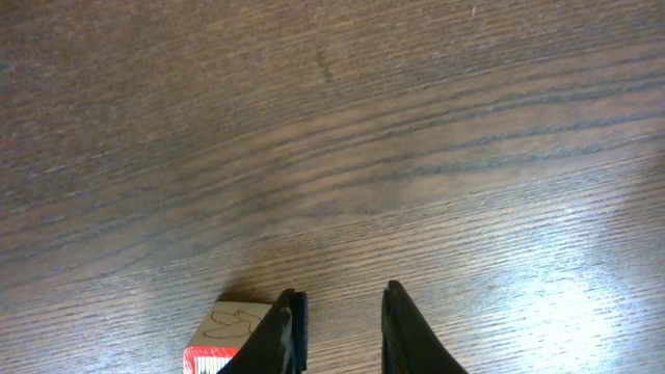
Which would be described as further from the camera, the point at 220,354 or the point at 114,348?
the point at 114,348

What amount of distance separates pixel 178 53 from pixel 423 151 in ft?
0.329

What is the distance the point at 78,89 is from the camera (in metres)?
0.126

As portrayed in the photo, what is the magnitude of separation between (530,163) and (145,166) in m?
0.152

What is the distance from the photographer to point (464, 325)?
0.143 metres

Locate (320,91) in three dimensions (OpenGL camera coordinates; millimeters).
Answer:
(-5, 36, -128)

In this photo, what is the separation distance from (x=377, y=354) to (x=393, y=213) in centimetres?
6.2

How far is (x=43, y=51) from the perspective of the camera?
0.124 meters

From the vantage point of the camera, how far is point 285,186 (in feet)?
0.436

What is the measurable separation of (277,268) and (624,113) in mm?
151

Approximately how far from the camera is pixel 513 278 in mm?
140

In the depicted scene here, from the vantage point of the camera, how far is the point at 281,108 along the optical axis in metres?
0.129

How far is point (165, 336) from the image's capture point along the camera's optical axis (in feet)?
0.460

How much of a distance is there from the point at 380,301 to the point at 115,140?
0.123 meters

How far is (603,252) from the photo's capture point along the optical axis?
5.51 inches

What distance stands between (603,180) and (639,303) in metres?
0.058

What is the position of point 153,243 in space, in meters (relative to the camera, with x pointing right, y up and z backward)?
(-0.072, -0.023, -0.135)

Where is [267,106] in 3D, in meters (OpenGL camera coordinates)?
(-0.025, 0.031, -0.129)

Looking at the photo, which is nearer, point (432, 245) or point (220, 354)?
point (220, 354)

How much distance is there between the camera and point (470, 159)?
0.133 m
